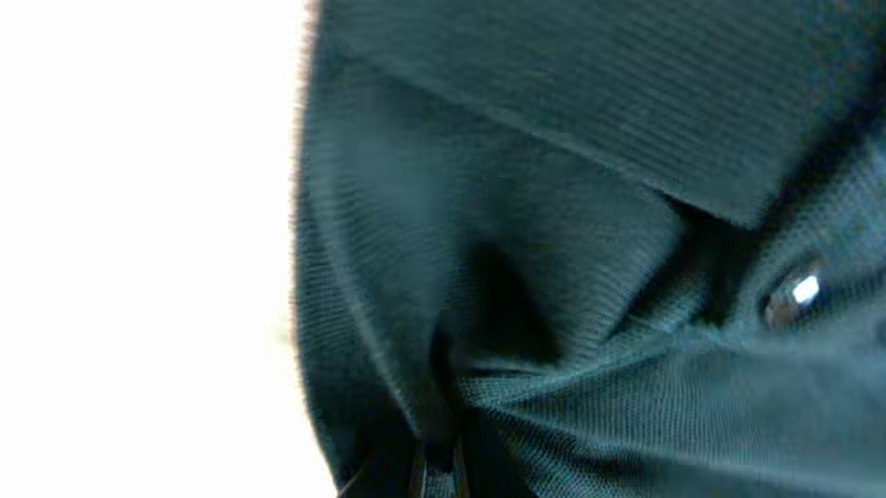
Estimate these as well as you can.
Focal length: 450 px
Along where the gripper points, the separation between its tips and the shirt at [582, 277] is 0.007 m.
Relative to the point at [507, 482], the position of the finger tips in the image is higher.
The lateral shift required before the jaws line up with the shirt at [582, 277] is 0.028 m right.
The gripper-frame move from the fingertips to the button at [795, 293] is 0.080 m right, 0.019 m up and 0.016 m forward.
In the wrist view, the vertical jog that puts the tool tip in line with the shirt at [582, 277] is 0.028 m up.
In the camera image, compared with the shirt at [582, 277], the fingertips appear lower.
